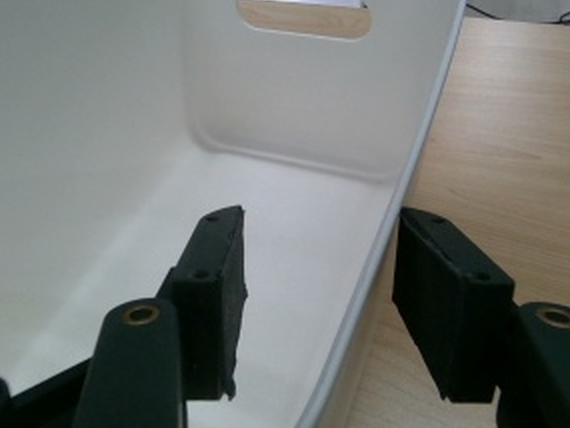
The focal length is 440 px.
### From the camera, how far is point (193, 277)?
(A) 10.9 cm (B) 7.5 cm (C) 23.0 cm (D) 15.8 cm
B

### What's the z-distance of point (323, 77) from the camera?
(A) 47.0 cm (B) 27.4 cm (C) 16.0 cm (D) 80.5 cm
B

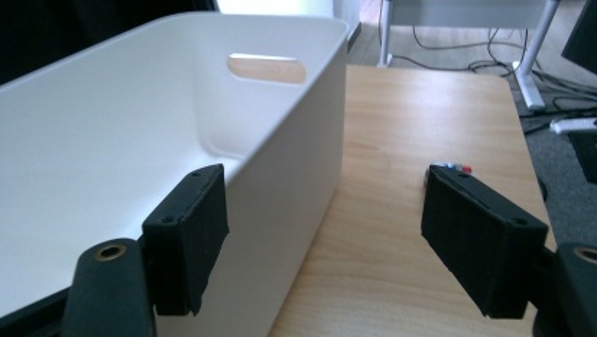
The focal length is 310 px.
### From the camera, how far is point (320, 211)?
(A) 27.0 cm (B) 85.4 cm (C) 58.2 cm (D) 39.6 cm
A

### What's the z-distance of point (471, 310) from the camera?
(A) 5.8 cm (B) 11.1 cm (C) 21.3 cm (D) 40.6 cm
C

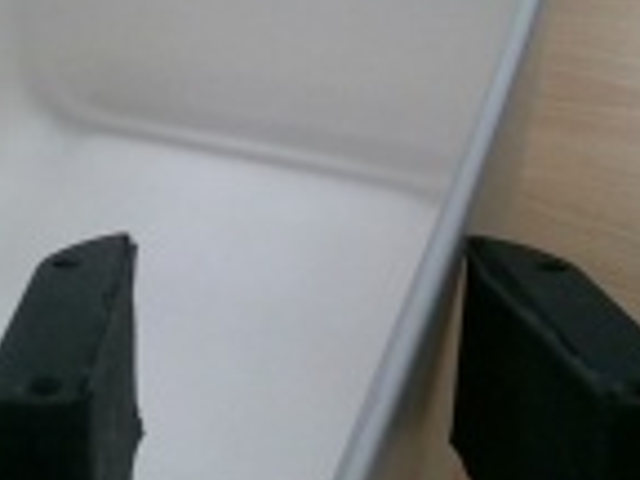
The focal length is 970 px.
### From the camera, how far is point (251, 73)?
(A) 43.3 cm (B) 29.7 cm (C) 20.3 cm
B

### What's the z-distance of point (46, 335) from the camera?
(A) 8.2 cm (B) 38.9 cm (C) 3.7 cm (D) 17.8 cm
A

